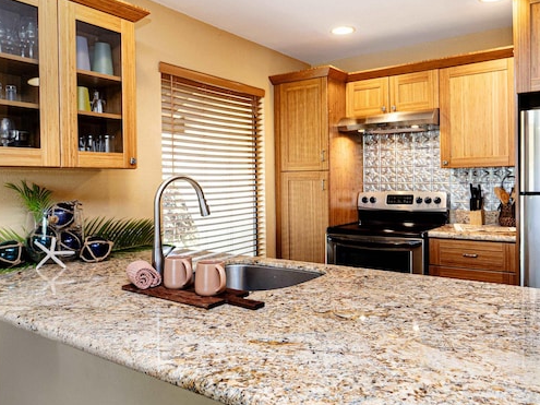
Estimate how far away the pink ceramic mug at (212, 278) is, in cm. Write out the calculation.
Endpoints: (209, 260), (209, 296)
Physical span ≈ 11.3 cm
Span in pixels = 296 - 260 = 36 px
Focal length ≈ 460 px
Depth = focal length × physical span / span in pixels = 460 × 11.3 / 36 = 144.4 cm
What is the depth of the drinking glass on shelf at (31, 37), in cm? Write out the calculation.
Endpoints: (31, 20), (31, 58)
Physical span ≈ 16.0 cm
Span in pixels = 58 - 20 = 38 px
Depth = focal length × physical span / span in pixels = 460 × 16.0 / 38 = 193.7 cm
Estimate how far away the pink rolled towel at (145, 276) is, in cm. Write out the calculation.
Endpoints: (126, 275), (160, 276)
Physical span ≈ 11.5 cm
Span in pixels = √((160 - 126)² + (276 - 275)²) = 34 px
Depth = focal length × physical span / span in pixels = 460 × 11.5 / 34 = 155.6 cm
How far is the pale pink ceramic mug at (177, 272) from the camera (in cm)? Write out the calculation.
Endpoints: (177, 255), (177, 289)
Physical span ≈ 11.4 cm
Span in pixels = 289 - 255 = 34 px
Depth = focal length × physical span / span in pixels = 460 × 11.4 / 34 = 154.2 cm
